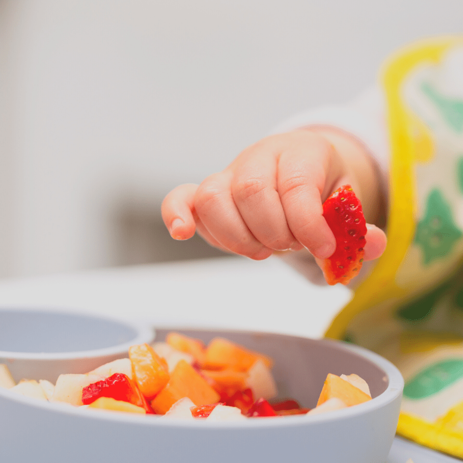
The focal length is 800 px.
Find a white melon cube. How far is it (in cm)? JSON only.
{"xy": [73, 387], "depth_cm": 25.8}
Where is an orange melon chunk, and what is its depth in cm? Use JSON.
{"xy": [184, 389], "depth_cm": 26.9}
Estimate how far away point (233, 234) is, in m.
0.27
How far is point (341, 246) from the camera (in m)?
0.26
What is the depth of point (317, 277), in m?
0.38
